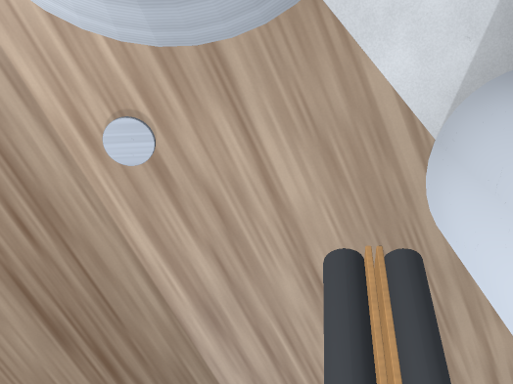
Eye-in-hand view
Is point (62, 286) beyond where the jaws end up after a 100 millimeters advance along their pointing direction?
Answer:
Nope
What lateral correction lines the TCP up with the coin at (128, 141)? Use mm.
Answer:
Left by 82 millimeters
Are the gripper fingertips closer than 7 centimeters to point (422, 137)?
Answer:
Nope
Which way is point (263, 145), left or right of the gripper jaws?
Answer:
Left
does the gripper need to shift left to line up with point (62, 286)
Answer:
Yep
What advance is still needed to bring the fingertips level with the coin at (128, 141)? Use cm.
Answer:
9.1 centimeters
